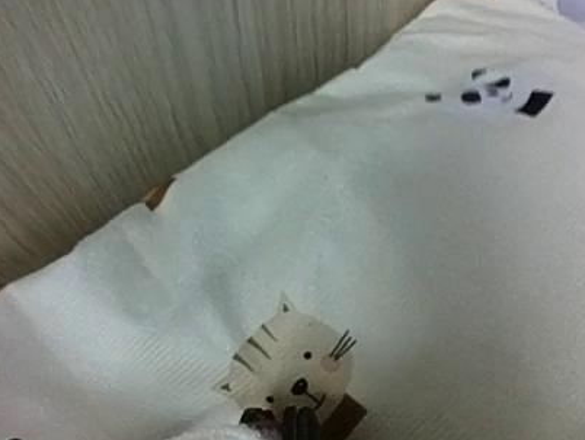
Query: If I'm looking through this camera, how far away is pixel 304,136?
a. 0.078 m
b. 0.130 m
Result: b
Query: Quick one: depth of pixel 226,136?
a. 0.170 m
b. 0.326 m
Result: a
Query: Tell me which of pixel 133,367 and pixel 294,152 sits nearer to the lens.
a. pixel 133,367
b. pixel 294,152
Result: a
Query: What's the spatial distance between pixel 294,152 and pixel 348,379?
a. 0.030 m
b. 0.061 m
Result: b
